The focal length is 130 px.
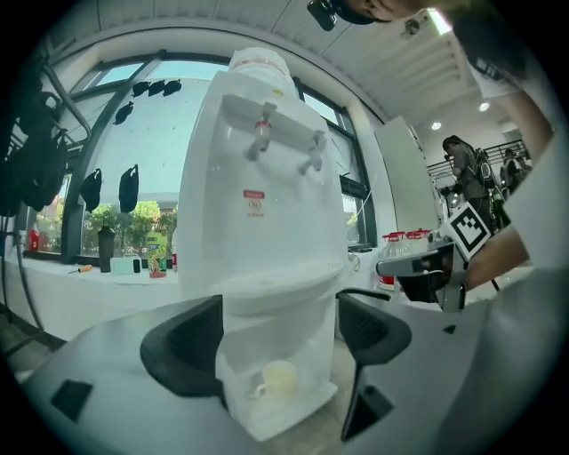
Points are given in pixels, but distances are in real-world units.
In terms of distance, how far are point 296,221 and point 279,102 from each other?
0.246m

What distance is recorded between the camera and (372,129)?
1.377 m

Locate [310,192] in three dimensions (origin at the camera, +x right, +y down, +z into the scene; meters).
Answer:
(0.057, -0.073, 0.267)

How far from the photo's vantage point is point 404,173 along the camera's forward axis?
1.125 meters

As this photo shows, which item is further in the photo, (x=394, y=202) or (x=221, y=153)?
(x=394, y=202)

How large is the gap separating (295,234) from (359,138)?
213.5cm

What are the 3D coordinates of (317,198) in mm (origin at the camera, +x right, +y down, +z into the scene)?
(73, -62, 275)

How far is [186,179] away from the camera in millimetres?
123

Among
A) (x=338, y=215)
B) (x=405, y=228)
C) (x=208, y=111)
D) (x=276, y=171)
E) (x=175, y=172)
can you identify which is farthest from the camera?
(x=405, y=228)

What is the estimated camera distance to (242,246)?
179mm

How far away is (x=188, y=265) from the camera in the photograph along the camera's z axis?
0.121 meters

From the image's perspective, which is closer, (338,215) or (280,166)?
(280,166)

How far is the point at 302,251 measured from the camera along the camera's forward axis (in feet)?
0.778

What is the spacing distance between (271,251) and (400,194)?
168.4cm

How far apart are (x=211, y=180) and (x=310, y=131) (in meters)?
0.241

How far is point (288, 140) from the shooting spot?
0.253 metres

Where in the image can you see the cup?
(280,381)

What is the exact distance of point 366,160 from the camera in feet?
4.926
